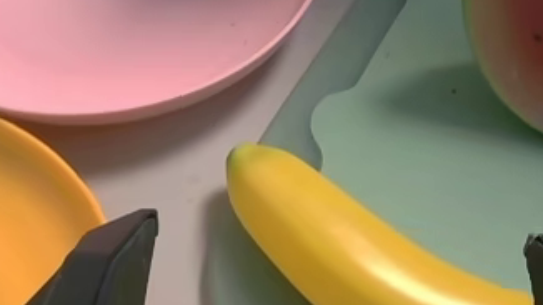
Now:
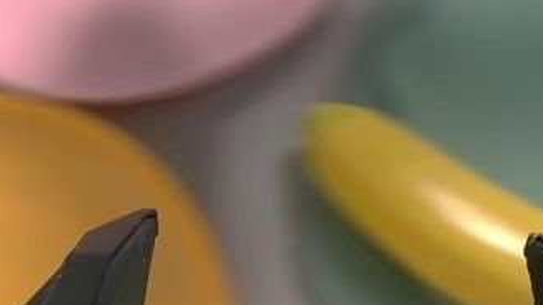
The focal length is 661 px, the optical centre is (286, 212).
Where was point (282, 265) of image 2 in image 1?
[189, 294]
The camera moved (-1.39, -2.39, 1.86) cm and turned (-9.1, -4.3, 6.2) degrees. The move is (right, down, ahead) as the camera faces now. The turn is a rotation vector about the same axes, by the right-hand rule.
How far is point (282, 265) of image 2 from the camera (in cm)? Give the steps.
Same point in image 1: (189, 294)
Lens distortion: small
With the camera's turn undone = (189, 294) rotated by (9.1, 4.3, -6.2) degrees = (243, 196)
Parallax in y = 196 − 265 = -69 px
Pixels from centre = 196 − 212 = -16 px
Depth = (focal length × move down − pixels from centre × move ahead) ÷ parallax = (661 × (-2.39) − (-16) × 1.86) ÷ (-69) = (-1579.79 − (-29.76)) ÷ (-69) = -1550.03 ÷ (-69) = 22.5 cm
